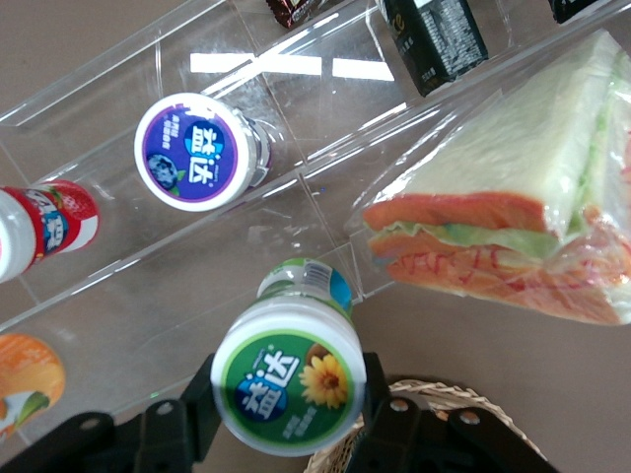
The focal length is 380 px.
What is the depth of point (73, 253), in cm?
36.5
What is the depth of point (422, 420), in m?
0.104
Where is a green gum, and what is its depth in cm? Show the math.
Position in the image: (287, 379)
Opposite edges: (210, 374), (360, 345)
Apparent size = sqrt((360 - 210)^2 + (374 - 345)^2) = 153 px
Real size: about 5.1 cm
Depth = focal length * real size / apparent size = 380 * 5.1 / 153 = 12.7 cm
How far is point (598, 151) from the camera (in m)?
0.106
